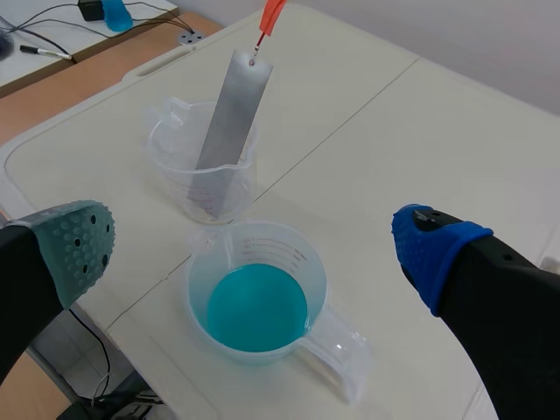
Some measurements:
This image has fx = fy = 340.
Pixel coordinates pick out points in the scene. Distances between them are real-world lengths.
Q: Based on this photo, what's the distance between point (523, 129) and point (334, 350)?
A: approx. 0.387 meters
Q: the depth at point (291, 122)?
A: approx. 0.434 meters
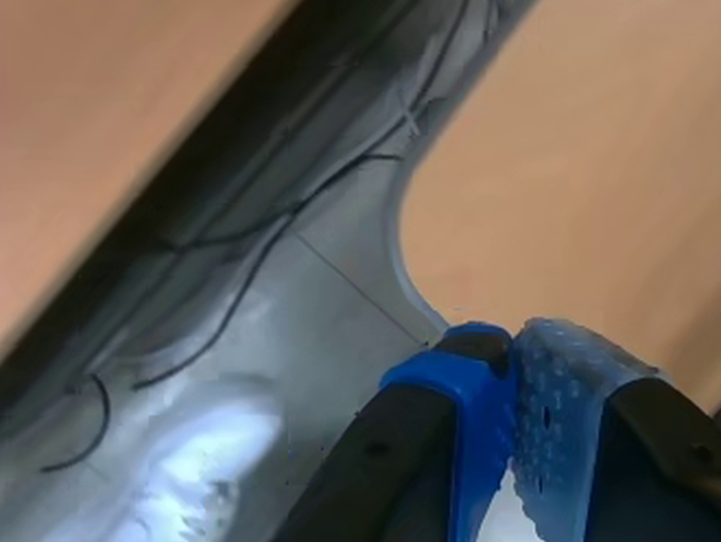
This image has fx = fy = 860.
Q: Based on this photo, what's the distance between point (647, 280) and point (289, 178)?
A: approx. 0.400 meters
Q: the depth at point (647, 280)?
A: approx. 0.378 meters
